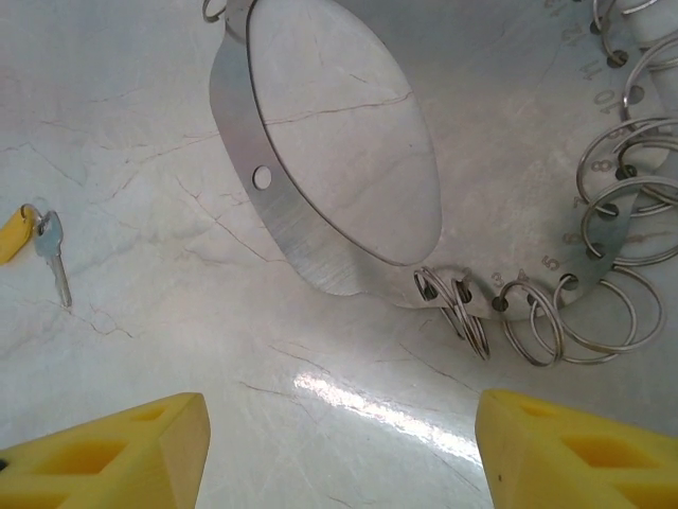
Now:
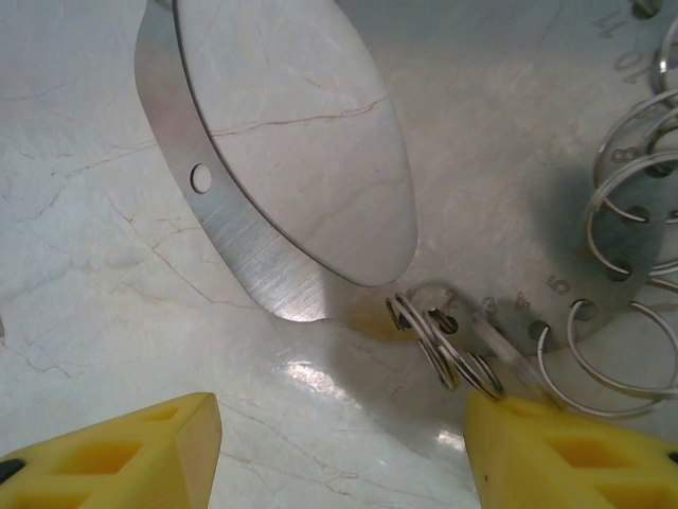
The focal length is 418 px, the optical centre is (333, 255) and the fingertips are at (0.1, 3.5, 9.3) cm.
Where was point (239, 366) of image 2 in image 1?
[289, 314]
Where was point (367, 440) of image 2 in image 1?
[399, 367]
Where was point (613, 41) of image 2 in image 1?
[593, 82]
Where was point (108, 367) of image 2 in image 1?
[168, 325]
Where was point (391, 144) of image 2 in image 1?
[422, 125]
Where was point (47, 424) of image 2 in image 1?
[107, 382]
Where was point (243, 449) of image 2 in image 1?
[290, 386]
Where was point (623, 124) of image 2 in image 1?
[598, 141]
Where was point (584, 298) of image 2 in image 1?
[569, 273]
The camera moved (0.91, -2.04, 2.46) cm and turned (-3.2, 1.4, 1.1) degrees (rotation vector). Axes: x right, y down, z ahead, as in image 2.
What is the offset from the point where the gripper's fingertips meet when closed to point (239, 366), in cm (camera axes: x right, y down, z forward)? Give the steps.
Same point in image 1: (289, 314)
Lens distortion: small
Without the rotation = (289, 314) rotated by (3.2, -1.4, -1.1) degrees = (280, 291)
Parallax in y = 291 - 366 = -75 px
Pixels from centre = 291 - 255 = 36 px
Depth = (focal length * move down - pixels from centre * move ahead) / parallax = (418 * (-2.04) - 36 * 2.46) / (-75) = (-852.72 - 88.56) / (-75) = -941.28 / (-75) = 12.6 cm
Right of the camera = (x - centre x) * depth / focal length = (239 - 333) * 12.6 / 418 = -2.8 cm
Down from the camera = (y - centre y) * depth / focal length = (366 - 255) * 12.6 / 418 = 3.3 cm
Offset = (right, down, depth) - fingertips = (-2.8, 3.3, 12.6) - (0.1, 3.5, 9.3) = (-2.9, -0.2, 3.3) cm
Between the fingers? no
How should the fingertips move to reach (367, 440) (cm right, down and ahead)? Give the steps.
Same point in image 1: (399, 367)
Lens distortion: small
Without the rotation = (399, 367) rotated by (3.2, -1.4, -1.1) degrees = (390, 341)
Parallax in y = 341 - 440 = -99 px
Pixels from centre = 341 - 255 = 86 px
Depth = (focal length * move down - pixels from centre * move ahead) / parallax = (418 * (-2.04) - 86 * 2.46) / (-99) = (-852.72 - 211.56) / (-99) = -1064.28 / (-99) = 10.8 cm
Right of the camera = (x - centre x) * depth / focal length = (367 - 333) * 10.8 / 418 = 0.9 cm
Down from the camera = (y - centre y) * depth / focal length = (440 - 255) * 10.8 / 418 = 4.8 cm
Offset = (right, down, depth) - fingertips = (0.9, 4.8, 10.8) - (0.1, 3.5, 9.3) = (0.8, 1.3, 1.5) cm
Between the fingers? maybe
